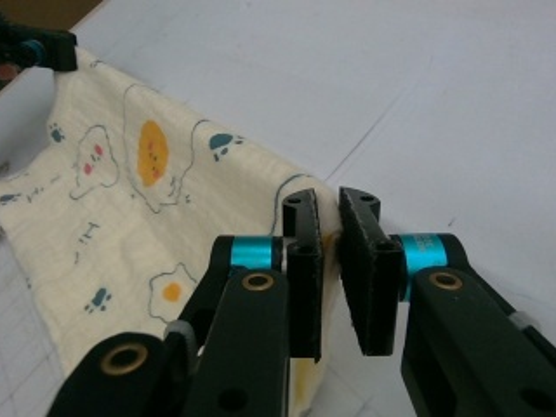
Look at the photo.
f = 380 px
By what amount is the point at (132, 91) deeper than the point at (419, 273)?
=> Estimated 16.2 cm.
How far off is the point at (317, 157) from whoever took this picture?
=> Depth: 19.0 cm.
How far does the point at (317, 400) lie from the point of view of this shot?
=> It's about 12.8 cm away.
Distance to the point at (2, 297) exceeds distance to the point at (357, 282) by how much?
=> It's 15.3 cm deeper.
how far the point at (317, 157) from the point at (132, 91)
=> Approximately 12.5 cm.
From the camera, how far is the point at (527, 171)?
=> Maybe 14.1 cm.
